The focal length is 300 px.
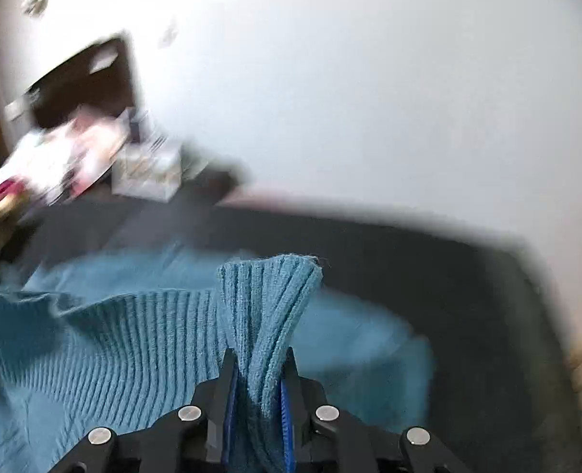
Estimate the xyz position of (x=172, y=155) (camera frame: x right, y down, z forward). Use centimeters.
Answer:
(-33.5, -24.3, 78.6)

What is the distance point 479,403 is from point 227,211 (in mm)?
380

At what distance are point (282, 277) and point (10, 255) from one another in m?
0.529

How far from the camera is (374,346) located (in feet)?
0.683

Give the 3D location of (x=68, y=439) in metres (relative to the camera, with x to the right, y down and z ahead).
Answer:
(-0.147, 0.132, 0.119)

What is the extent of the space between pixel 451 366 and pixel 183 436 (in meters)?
0.243

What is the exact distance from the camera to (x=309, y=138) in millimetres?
830

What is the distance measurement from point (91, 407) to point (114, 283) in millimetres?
163

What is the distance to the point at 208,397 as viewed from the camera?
0.076 metres

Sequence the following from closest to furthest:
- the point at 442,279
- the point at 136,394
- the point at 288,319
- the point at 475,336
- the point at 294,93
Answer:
the point at 288,319 → the point at 136,394 → the point at 475,336 → the point at 442,279 → the point at 294,93

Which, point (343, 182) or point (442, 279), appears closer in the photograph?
point (442, 279)

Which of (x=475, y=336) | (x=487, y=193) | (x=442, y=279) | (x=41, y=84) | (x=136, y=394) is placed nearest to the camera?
(x=136, y=394)

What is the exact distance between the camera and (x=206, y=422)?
0.065 m

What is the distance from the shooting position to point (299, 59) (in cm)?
71.0

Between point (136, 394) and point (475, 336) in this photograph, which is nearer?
point (136, 394)

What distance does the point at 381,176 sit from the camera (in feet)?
2.558

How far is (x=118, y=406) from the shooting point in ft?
0.435

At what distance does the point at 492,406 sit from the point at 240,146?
0.965 m

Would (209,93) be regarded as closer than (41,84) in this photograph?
Yes

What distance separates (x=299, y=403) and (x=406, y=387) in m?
0.149

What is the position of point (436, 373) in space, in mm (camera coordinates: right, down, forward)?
(129, 112, 212)

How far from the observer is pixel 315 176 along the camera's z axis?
34.94 inches

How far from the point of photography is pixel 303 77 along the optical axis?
0.734 meters
